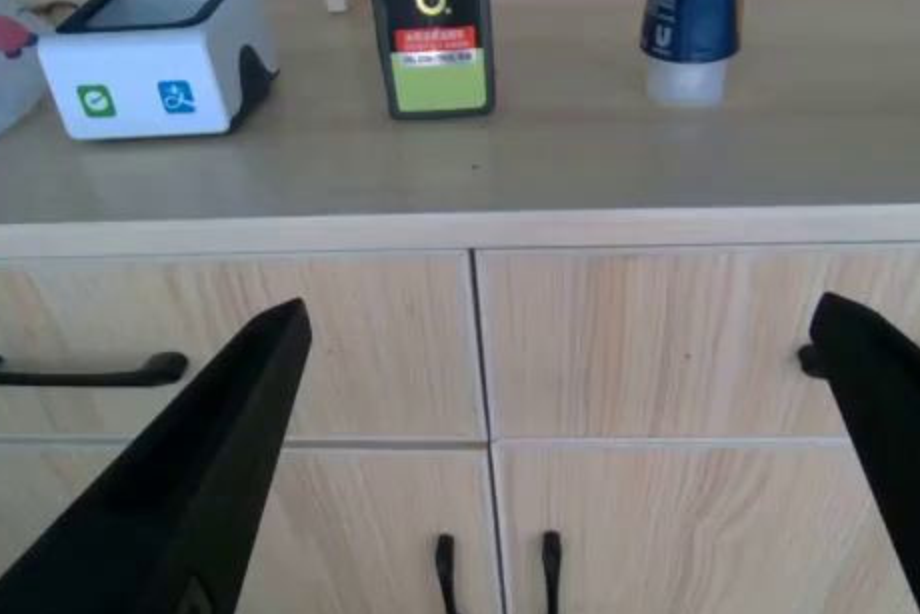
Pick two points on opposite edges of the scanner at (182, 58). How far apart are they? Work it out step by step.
Actual span: about 13.1 cm
Edge pixels: (41, 66), (275, 53)
Span in pixels = sqrt((275 - 41)^2 + (66 - 53)^2) = 234 px
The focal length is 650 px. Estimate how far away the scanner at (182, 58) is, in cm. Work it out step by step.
Distance = focal length * actual span / span in pixels = 650 * 13.1 / 234 = 36.4 cm
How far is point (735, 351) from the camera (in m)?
0.35
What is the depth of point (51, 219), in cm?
29.9
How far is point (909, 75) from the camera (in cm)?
42.6
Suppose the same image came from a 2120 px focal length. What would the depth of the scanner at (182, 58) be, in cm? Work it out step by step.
Distance = focal length * actual span / span in pixels = 2120 * 13.1 / 234 = 118.7 cm
